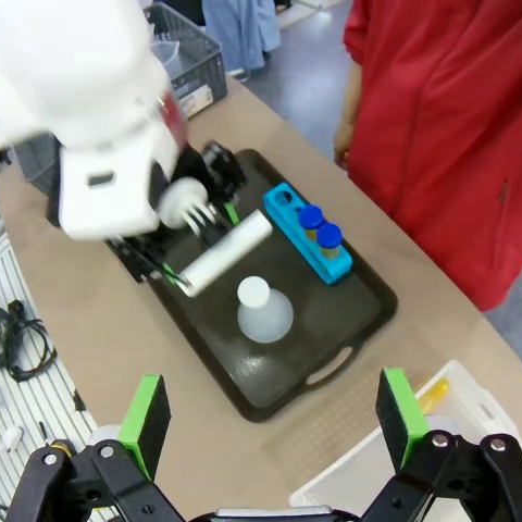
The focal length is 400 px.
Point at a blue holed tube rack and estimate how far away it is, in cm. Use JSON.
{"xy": [318, 239], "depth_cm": 51.8}
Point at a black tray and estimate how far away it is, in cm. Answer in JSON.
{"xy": [262, 377], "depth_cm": 57.2}
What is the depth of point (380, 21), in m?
0.466
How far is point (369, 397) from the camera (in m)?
0.546
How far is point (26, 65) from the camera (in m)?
0.158
